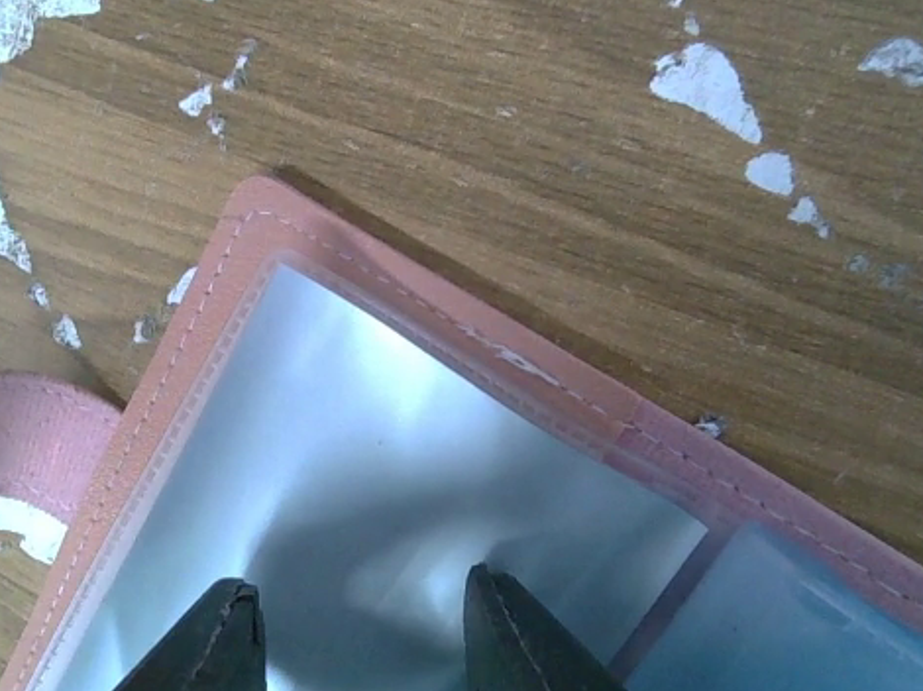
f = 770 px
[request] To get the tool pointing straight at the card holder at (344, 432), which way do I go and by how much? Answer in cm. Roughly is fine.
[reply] 0 left; 2 up
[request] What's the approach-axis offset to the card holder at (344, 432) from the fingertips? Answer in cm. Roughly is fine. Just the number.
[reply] 1
